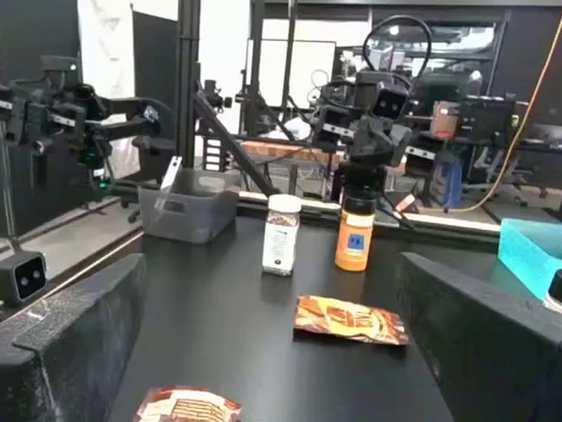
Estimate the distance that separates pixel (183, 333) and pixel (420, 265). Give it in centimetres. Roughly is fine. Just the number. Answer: 34
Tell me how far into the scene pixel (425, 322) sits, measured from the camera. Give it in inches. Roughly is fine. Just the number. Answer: 4
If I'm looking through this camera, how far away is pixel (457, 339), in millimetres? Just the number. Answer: 90
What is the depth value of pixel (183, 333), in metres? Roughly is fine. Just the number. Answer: 0.39
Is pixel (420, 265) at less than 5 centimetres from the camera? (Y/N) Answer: N
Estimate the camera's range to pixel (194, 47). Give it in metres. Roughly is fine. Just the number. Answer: 0.72
